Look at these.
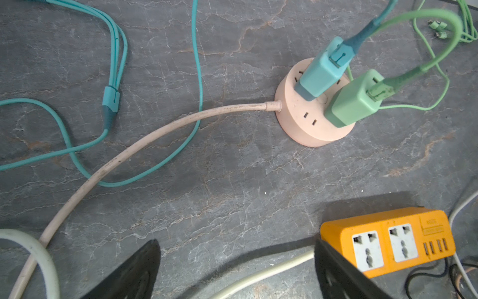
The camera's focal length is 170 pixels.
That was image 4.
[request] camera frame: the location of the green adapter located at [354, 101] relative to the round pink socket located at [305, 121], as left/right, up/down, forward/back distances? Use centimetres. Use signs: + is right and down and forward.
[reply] (3.4, -1.3, -3.2)
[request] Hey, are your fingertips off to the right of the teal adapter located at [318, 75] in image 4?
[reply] no
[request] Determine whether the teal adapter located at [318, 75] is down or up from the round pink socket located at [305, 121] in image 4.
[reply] up
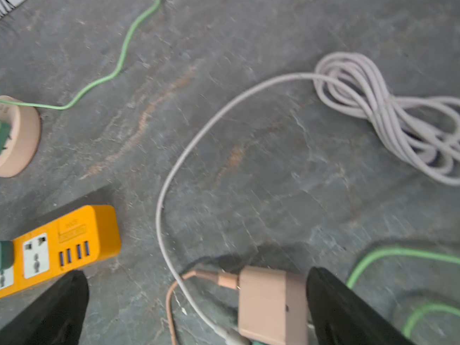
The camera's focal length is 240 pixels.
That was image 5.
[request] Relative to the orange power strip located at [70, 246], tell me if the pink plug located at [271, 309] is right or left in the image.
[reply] right
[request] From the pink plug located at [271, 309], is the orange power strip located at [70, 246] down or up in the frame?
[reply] up
